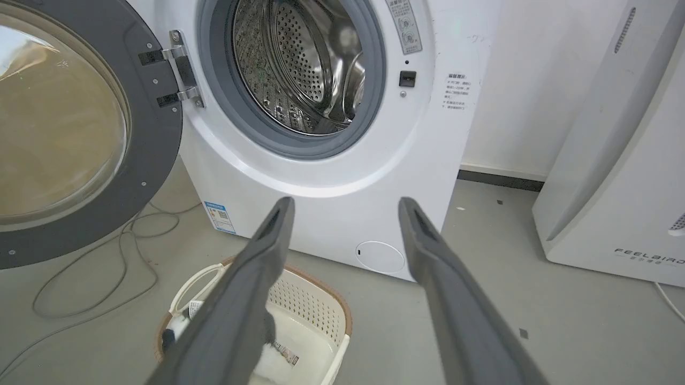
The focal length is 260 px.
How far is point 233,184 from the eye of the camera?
0.625m

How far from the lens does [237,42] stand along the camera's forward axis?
1.734 ft

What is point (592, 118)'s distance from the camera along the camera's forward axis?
21.76 inches

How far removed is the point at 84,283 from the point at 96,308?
0.116 metres

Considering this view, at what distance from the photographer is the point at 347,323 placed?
1.404 feet

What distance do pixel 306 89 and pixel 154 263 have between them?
68.4 centimetres

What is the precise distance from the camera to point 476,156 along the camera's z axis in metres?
0.911

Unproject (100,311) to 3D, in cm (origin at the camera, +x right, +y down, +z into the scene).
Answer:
(-59.4, 30.1, 62.2)

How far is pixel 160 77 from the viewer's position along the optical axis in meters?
0.457

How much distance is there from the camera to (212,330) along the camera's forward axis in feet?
0.200

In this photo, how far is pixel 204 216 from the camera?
0.890m

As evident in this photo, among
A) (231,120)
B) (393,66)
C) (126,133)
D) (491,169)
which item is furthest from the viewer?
(491,169)

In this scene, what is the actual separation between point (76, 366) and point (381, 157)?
30.23 inches

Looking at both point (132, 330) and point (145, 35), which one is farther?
point (132, 330)

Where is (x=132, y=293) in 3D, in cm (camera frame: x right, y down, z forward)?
(-53.7, 26.7, 66.0)

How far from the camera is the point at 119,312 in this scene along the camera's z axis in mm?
619

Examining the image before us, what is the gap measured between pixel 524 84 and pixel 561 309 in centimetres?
60.1

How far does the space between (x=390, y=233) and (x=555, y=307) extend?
1.428 feet

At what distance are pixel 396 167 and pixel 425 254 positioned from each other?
0.378 metres

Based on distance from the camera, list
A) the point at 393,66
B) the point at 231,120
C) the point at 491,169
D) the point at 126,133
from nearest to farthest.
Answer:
the point at 393,66, the point at 126,133, the point at 231,120, the point at 491,169

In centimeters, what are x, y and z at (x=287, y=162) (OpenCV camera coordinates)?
(-11.3, -5.8, 55.2)

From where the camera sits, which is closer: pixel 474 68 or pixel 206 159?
pixel 474 68

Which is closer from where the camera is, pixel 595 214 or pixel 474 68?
pixel 474 68
